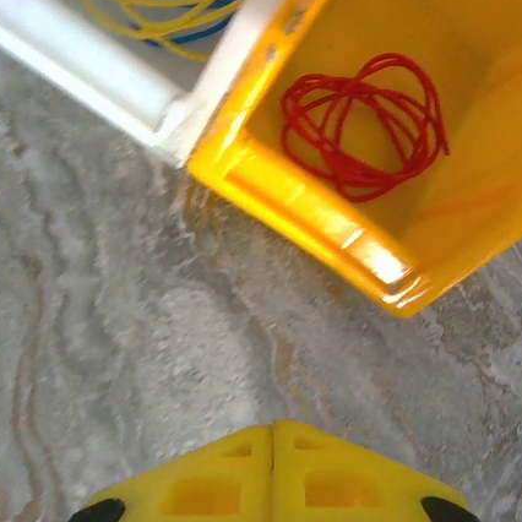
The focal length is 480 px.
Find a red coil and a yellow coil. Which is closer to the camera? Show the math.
Red coil: pixel (414, 126), depth ≈ 25.1 cm
Yellow coil: pixel (145, 28), depth ≈ 19.9 cm
Comparison: 19.9 < 25.1
Closer to the camera: yellow coil
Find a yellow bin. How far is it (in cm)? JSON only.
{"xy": [512, 47], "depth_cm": 26.1}
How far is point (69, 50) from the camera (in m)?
0.18
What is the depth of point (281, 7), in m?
0.16
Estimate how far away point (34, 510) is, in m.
0.20
